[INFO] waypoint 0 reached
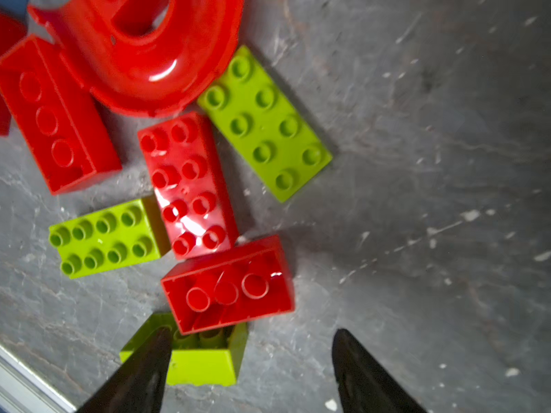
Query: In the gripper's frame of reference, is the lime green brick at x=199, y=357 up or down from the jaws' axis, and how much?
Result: Shift 3.4 centimetres down to line up.
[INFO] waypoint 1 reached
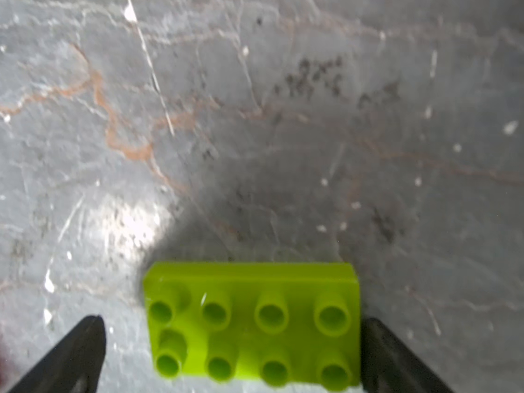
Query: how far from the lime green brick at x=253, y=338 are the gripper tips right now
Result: That's about 1.0 centimetres.
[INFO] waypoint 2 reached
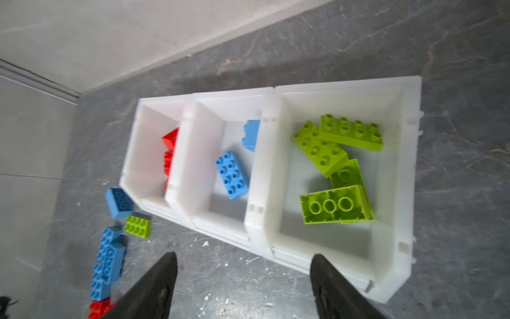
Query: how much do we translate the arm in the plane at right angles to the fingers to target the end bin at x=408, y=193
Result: The offset is 12.2 centimetres right and 0.8 centimetres up.
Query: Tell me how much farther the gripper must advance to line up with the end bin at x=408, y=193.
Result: Looks like 4.3 centimetres.
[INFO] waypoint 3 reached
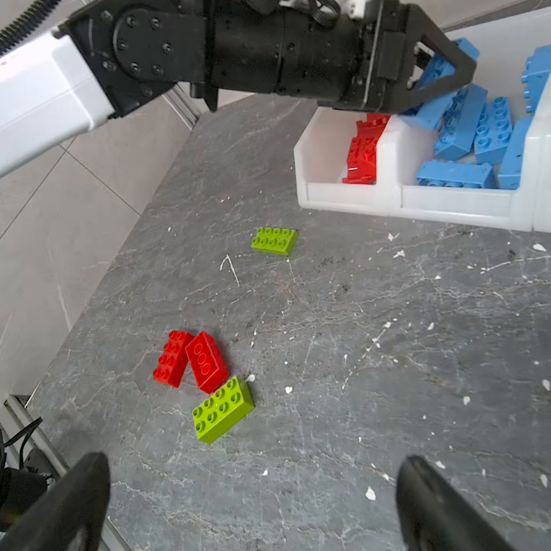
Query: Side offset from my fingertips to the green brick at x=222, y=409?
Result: 2.9 centimetres left or so.
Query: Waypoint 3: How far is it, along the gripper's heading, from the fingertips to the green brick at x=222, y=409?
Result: About 21.2 centimetres, forward only.
